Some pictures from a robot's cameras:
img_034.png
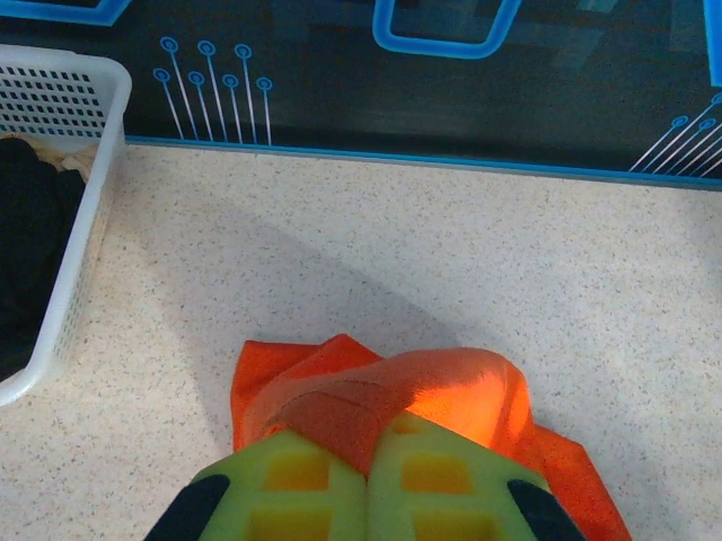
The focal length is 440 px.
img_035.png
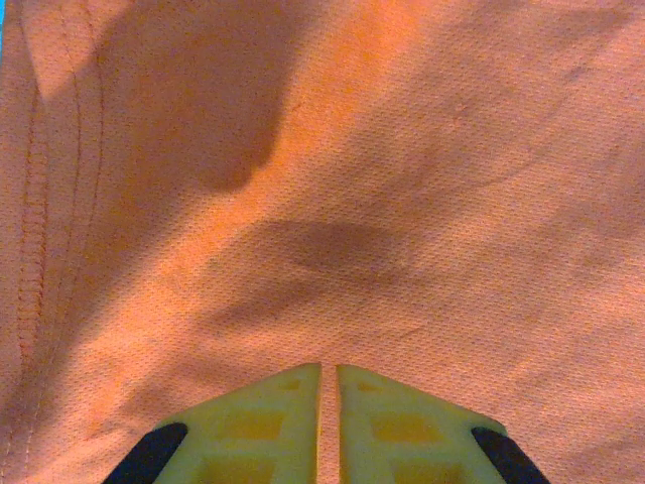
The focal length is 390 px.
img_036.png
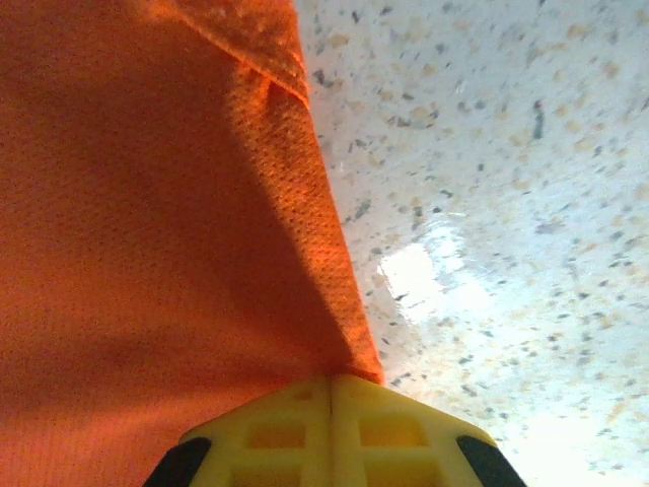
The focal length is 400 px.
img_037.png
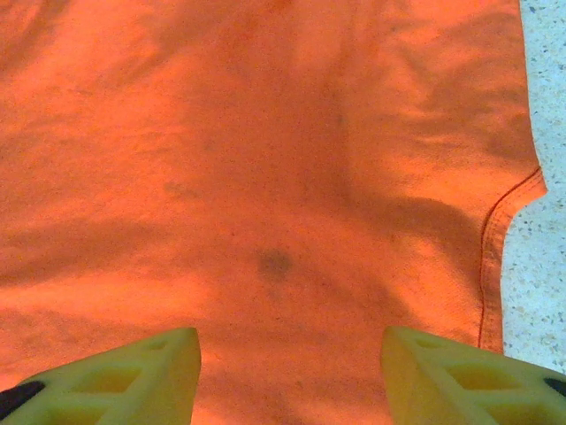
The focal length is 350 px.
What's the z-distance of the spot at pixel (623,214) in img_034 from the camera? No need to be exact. About 57 centimeters from the camera.
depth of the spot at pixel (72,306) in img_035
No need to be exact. 12 centimeters from the camera.
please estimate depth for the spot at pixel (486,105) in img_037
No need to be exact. I'd say 22 centimeters.
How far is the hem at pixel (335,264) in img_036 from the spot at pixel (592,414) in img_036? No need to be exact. Looks like 9 centimeters.
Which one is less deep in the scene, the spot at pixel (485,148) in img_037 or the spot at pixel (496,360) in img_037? The spot at pixel (496,360) in img_037 is nearer the lens.
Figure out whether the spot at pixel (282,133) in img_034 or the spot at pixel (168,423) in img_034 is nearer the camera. The spot at pixel (168,423) in img_034, by the look of it.
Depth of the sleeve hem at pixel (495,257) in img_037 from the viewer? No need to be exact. About 21 centimeters from the camera.
